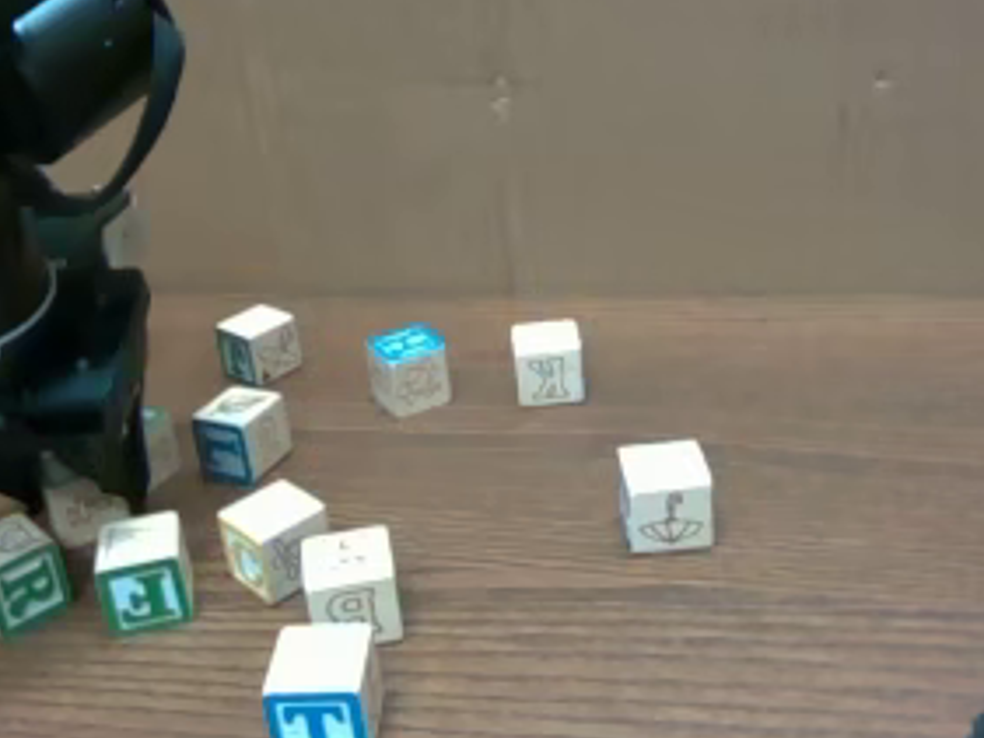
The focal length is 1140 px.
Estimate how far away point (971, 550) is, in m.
0.39
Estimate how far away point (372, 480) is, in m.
0.48
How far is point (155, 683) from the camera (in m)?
0.39
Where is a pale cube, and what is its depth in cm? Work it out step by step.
Pixel: (660, 470)
Opposite edges: (667, 442), (667, 550)
Apparent size = 550 - 442 = 108 px
True size ~ 3.9 cm
Depth = focal length * true size / apparent size = 1140 * 3.9 / 108 = 41.2 cm
